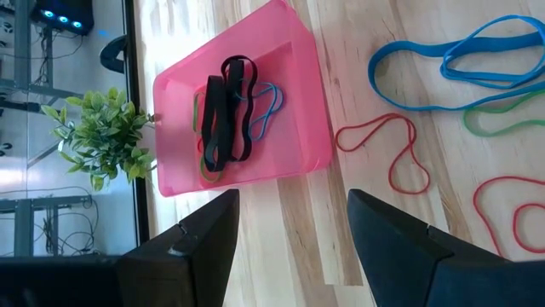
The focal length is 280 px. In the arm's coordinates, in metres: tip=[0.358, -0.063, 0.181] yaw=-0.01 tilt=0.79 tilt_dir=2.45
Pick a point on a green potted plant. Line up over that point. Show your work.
Green potted plant: at (100, 140)
Where the gripper would land: (410, 194)
Error right in the picture ≈ -0.381 m
Error up in the picture ≈ 0.075 m
Picture right, in the arm's axes = (cos(yaw), sin(yaw)) = (cos(-0.01), sin(-0.01)) = (1.000, -0.010)
Picture up, in the arm's axes = (-sin(yaw), cos(yaw)) = (0.010, 1.000)
Move = error right × picture right + error up × picture up = -0.381 × (1.000, -0.010) + 0.075 × (0.010, 1.000) = (-0.380, 0.079) m
Target = tip + move = (0.358, -0.063) + (-0.380, 0.079) = (-0.022, 0.016) m
Distance to move = √((-0.380)² + 0.079²) = 0.388 m
Already lined up (within 0.02 m)? 0.388 ≥ 0.02, so no
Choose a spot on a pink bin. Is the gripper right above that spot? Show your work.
Pink bin: at (271, 37)
Where the gripper would land: (410, 194)
Error right in the picture ≈ -0.142 m
Error up in the picture ≈ 0.192 m
Picture right, in the arm's axes = (cos(yaw), sin(yaw)) = (cos(-0.01), sin(-0.01)) = (1.000, -0.010)
Picture up, in the arm's axes = (-sin(yaw), cos(yaw)) = (0.010, 1.000)
Move = error right × picture right + error up × picture up = -0.142 × (1.000, -0.010) + 0.192 × (0.010, 1.000) = (-0.140, 0.193) m
Target = tip + move = (0.358, -0.063) + (-0.140, 0.193) = (0.218, 0.130) m
Distance to move = √((-0.140)² + 0.193²) = 0.238 m
Lined up (within 0.02 m)? 0.238 ≥ 0.02, so no
